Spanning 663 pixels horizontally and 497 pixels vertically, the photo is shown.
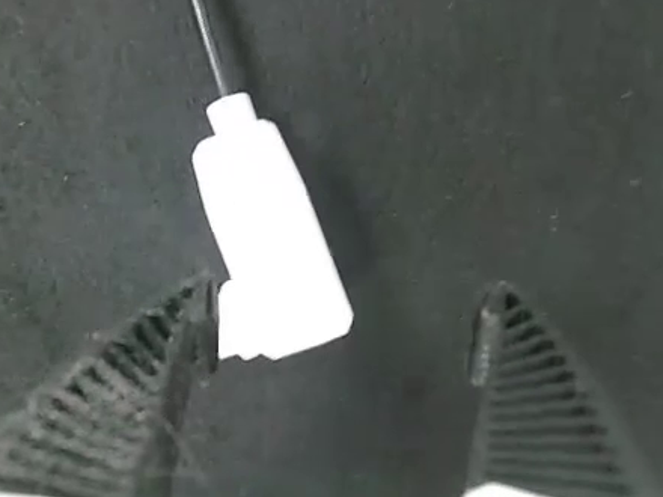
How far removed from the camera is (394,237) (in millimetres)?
170

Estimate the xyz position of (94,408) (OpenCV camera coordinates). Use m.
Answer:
(-0.032, 0.022, 0.092)

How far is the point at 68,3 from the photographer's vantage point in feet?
0.484

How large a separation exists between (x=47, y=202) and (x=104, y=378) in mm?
73

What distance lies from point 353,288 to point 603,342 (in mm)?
66

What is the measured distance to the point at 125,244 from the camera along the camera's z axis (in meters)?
0.160

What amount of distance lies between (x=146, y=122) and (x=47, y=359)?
6.2cm

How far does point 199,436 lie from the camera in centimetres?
17.2

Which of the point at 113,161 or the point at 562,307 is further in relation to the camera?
the point at 562,307

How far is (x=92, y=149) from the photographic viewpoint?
0.507ft

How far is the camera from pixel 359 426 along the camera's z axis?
177mm

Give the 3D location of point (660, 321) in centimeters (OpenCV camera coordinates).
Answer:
(8.3, 1.8, 18.5)

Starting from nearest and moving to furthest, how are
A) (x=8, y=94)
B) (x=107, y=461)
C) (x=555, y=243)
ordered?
(x=107, y=461) < (x=8, y=94) < (x=555, y=243)

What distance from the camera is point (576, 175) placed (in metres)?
0.174

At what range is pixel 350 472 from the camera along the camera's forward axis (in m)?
0.179

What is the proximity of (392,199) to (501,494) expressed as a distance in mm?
97

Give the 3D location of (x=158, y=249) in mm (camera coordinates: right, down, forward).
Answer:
(-41, 0, 161)

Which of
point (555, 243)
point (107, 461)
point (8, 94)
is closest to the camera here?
point (107, 461)

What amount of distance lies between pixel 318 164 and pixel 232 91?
0.088 ft

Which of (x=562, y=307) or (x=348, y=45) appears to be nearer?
(x=348, y=45)

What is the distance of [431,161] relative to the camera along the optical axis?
0.550ft

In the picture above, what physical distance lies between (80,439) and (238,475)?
0.094 meters

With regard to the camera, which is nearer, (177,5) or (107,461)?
(107,461)
